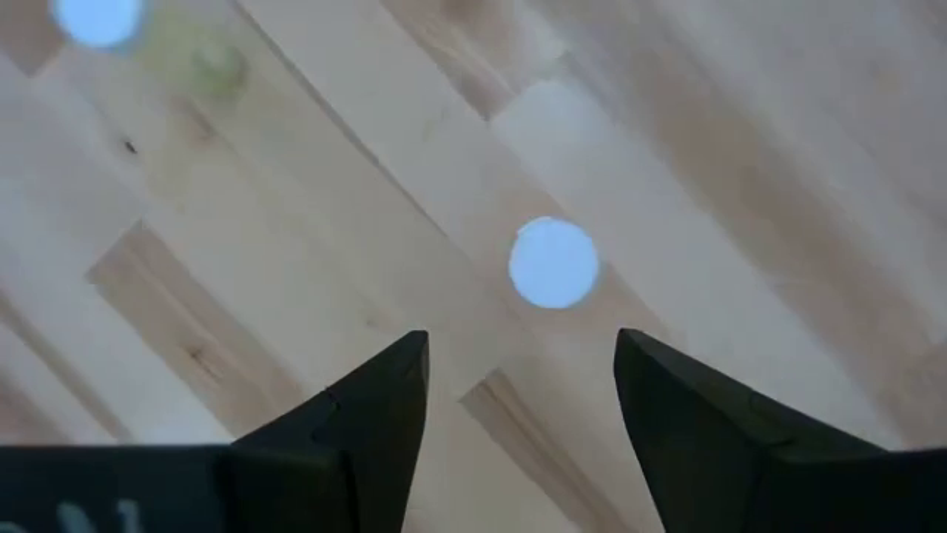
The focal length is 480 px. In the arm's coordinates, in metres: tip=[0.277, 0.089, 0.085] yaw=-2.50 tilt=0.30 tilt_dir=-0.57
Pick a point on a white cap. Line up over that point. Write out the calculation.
White cap: pixel (554, 256)
Where the gripper would land: (529, 295)
Gap right in the picture: about 0.007 m
Gap up in the picture: about 0.020 m
Picture right, in the arm's axes = (cos(yaw), sin(yaw)) = (cos(-2.50), sin(-2.50)) = (-0.801, -0.598)
Picture up, in the arm's axes = (-sin(yaw), cos(yaw)) = (0.598, -0.801)
Move = gap right * picture right + gap up * picture up = 0.007 * (-0.801, -0.598) + 0.020 * (0.598, -0.801) = (0.006, -0.020) m
Goal = tip + move = (0.277, 0.089) + (0.006, -0.020) = (0.283, 0.069) m
Length of the move = sqrt(0.006^2 + (-0.020)^2) = 0.021 m
Already lined up (within 0.02 m)? 0.021 >= 0.02, so no
